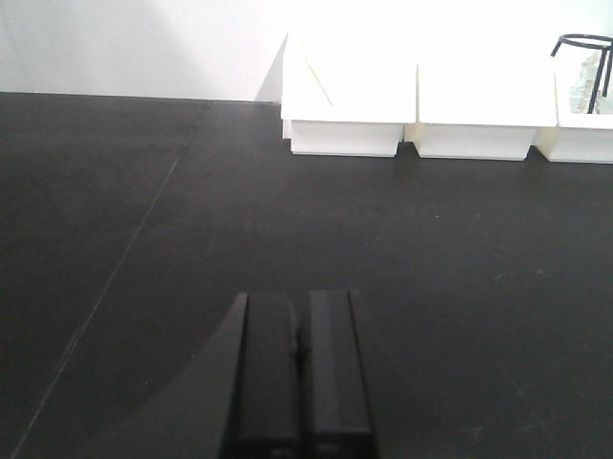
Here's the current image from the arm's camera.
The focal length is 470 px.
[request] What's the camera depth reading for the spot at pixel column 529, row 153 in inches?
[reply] Around 23.6 inches.
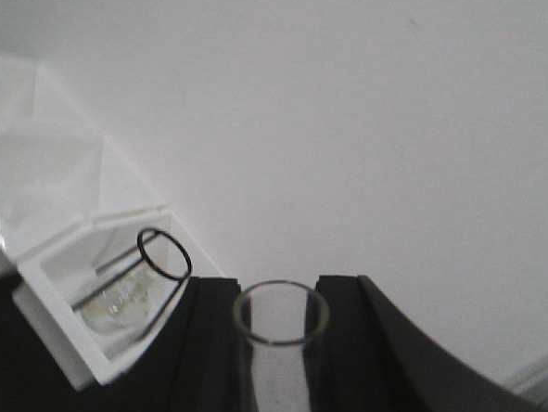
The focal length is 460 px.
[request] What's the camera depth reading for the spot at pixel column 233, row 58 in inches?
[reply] Around 24.5 inches.
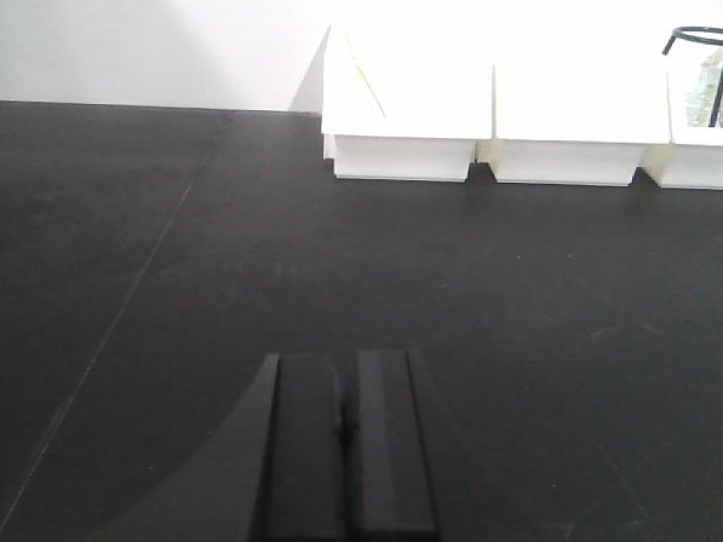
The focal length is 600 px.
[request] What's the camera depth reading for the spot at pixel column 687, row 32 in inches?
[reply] Around 24.3 inches.
